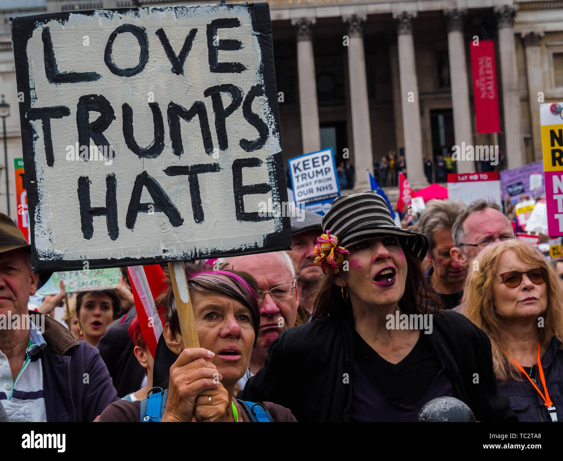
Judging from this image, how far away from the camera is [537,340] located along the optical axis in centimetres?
406

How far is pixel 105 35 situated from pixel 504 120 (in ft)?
134

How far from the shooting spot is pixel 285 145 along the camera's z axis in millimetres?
44344

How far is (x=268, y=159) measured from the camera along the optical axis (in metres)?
2.86

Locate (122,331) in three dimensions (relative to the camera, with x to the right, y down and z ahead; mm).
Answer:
(-1084, 687, 5262)

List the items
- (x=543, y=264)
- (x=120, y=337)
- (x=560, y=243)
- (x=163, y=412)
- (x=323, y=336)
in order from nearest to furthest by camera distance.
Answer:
(x=163, y=412)
(x=323, y=336)
(x=543, y=264)
(x=120, y=337)
(x=560, y=243)

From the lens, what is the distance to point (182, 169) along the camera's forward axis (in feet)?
9.22

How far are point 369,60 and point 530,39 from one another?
9148 mm

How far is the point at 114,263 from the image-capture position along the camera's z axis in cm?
271

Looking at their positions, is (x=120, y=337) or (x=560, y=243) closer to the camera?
(x=120, y=337)

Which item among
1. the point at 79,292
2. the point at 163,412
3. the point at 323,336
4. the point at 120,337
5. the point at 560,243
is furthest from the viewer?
the point at 560,243

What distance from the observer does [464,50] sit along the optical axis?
139 feet

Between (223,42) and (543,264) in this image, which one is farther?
(543,264)

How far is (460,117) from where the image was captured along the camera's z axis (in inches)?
1594

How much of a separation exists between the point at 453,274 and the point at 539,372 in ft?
5.84

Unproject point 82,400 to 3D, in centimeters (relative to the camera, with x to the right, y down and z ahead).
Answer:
(-93, 79, 360)

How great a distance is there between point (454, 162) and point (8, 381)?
3772 centimetres

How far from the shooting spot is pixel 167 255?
2.74 metres

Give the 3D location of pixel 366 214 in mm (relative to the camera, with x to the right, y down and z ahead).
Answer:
(378, -72, 3453)

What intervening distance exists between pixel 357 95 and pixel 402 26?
15.0ft

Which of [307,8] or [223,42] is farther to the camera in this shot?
[307,8]

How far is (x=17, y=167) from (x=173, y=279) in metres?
8.87

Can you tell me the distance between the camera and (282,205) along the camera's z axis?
285 cm
